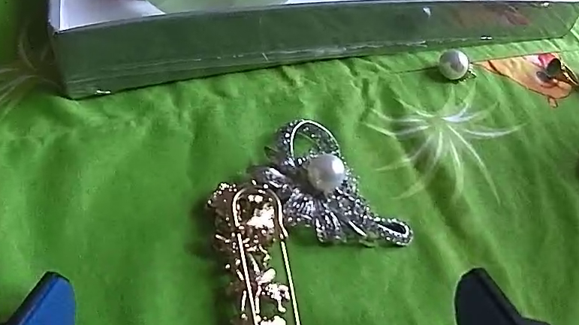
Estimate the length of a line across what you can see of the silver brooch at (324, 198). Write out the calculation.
Real span ≈ 4.6 cm
Edge pixels: (274, 137), (362, 243)
Apparent span = √((362 − 274)² + (243 − 137)²) = 138 px
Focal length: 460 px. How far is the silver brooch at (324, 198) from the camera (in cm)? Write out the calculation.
Distance from the camera = focal length × real span ÷ apparent span = 460 × 4.6 ÷ 138 = 15.3 cm
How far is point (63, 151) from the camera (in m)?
0.147
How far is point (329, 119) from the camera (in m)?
0.171
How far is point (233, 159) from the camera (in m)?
0.155
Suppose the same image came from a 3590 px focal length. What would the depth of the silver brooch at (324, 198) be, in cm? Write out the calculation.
Distance from the camera = focal length × real span ÷ apparent span = 3590 × 4.6 ÷ 138 = 119.7 cm
